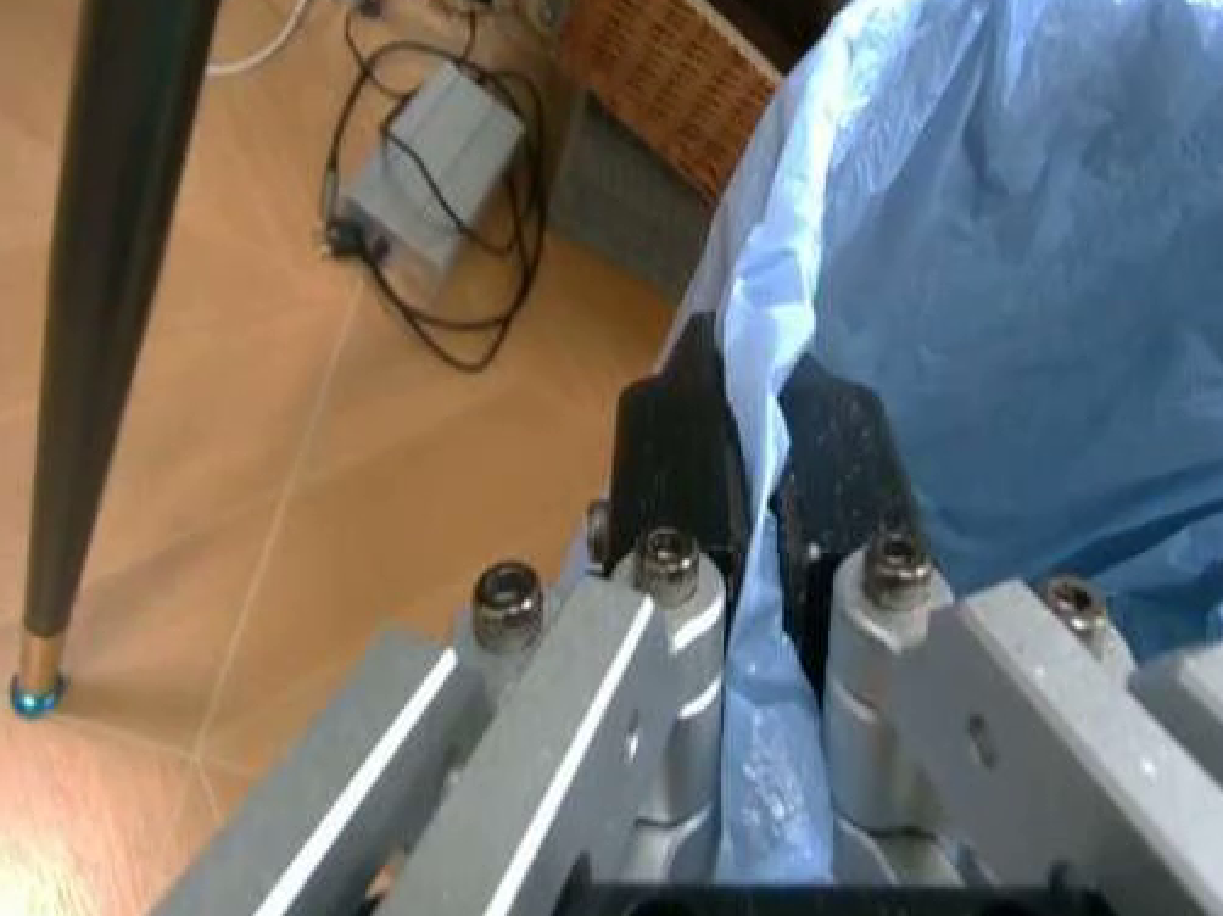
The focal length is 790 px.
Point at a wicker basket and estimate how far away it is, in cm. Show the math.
Location: (646, 42)
Opposite edges: (607, 107), (709, 5)
Span in pixels = √((709 − 607)² + (107 − 5)²) = 144 px
Physical span ≈ 18.7 cm
Distance from the camera = focal length × physical span / span in pixels = 790 × 18.7 / 144 = 102.6 cm
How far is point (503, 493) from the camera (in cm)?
91.6
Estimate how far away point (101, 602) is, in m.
0.682
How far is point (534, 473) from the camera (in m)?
0.946
